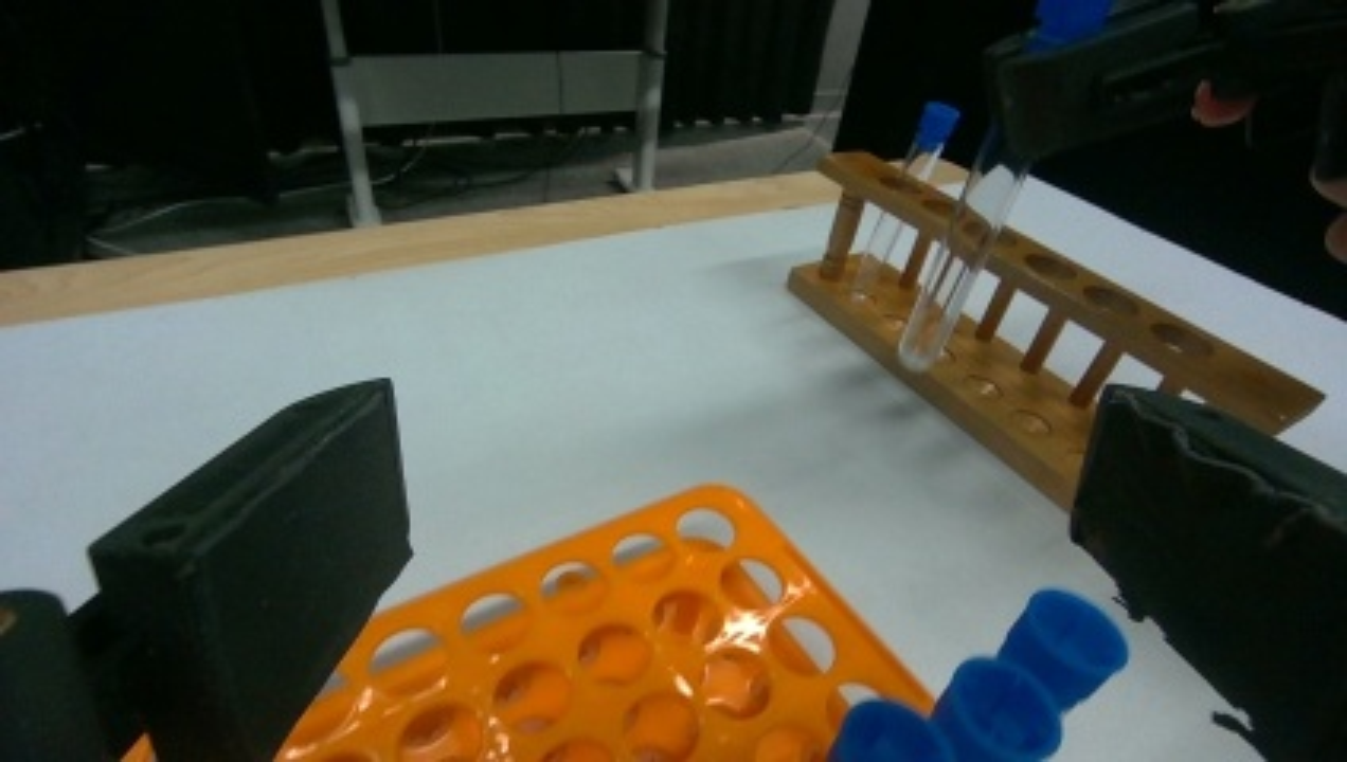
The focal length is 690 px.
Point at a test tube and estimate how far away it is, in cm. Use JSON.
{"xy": [938, 119], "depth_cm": 33.2}
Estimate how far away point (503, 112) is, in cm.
172.0
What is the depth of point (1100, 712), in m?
0.231
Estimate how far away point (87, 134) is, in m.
1.585
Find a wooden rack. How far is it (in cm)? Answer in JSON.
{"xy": [1021, 407], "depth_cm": 33.7}
